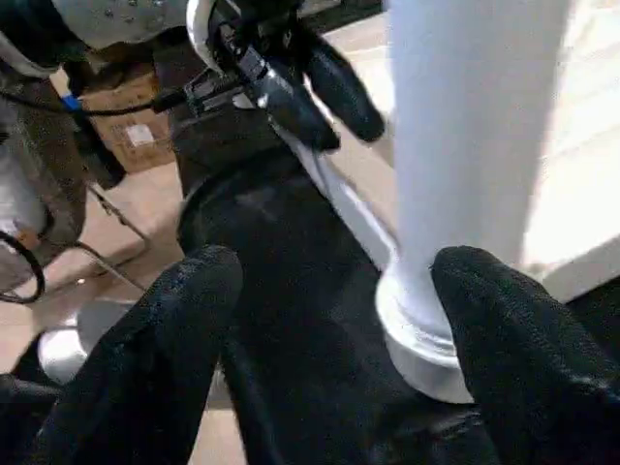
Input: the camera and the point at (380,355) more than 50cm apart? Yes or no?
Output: No.
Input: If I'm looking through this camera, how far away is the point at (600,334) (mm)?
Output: Approximately 192mm.
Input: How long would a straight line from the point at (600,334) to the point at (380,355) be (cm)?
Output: Approximately 11.1cm.
